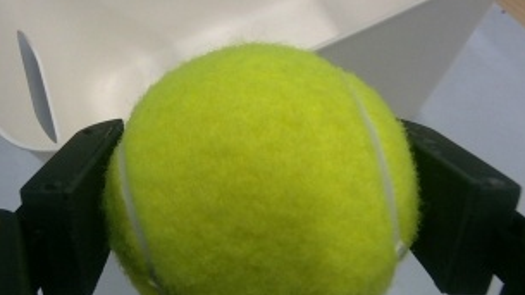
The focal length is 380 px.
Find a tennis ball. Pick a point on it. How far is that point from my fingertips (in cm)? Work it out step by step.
Where the fingertips would meet: pixel (254, 173), depth: about 11.2 cm
Tennis ball: pixel (262, 190), depth: about 6.4 cm
Forward = object depth - fingertip depth = 6.4 - 11.2 = -4.8 cm
Right of the fingertips: about -0.2 cm
Down from the fingertips: about 0.0 cm
Straight-line distance = sqrt(forward^2 + right^2 + down^2) = sqrt((-4.8)^2 + (-0.2)^2 + 0.0^2) = 4.8 cm
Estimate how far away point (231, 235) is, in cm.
6.5
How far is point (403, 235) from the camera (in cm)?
7.3
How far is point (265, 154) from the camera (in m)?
0.064
